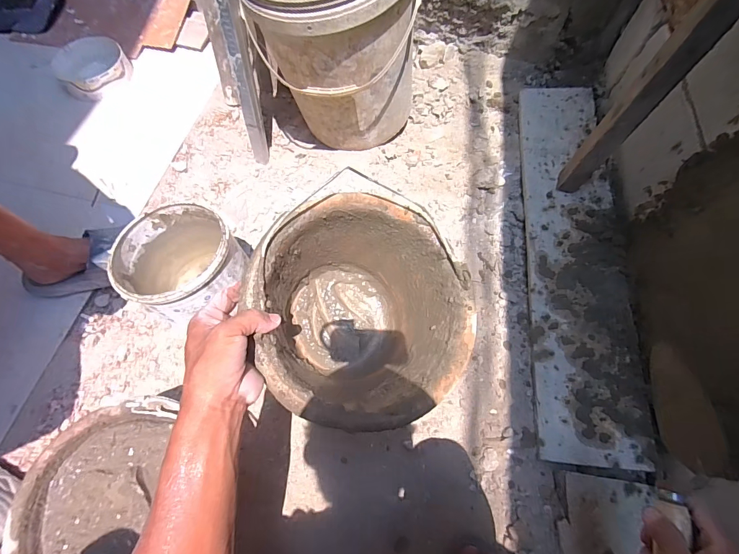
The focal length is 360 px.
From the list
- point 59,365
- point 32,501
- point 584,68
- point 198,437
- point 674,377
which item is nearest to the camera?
point 198,437

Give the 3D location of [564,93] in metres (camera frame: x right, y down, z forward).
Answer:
(0.483, -0.456, 0.901)

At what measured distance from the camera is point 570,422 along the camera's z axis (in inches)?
23.57

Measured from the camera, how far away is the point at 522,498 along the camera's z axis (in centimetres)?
56.4

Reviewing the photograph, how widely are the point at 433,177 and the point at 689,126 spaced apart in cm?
43.9

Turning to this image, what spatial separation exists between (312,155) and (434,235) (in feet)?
1.772

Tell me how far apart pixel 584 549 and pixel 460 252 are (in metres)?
0.512

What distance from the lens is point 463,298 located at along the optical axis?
42.6 cm

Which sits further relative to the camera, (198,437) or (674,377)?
(674,377)

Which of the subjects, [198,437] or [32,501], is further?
[32,501]

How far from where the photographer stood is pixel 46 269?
670mm

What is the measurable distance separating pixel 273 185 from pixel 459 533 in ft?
2.439

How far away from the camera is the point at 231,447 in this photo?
301mm

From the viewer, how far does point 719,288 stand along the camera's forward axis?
497mm

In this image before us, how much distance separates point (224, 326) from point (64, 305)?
2.032ft

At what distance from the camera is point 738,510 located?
434mm

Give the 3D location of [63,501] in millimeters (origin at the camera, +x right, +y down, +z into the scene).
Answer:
(-382, 280, 454)

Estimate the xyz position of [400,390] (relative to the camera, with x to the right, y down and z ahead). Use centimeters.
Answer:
(3.5, 12.9, 41.5)

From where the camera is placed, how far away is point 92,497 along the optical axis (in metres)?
0.458

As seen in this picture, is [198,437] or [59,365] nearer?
[198,437]

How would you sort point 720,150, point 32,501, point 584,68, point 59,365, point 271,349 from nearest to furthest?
1. point 271,349
2. point 32,501
3. point 720,150
4. point 59,365
5. point 584,68

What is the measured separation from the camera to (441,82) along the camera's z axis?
3.083ft

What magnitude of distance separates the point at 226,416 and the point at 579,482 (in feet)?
1.805
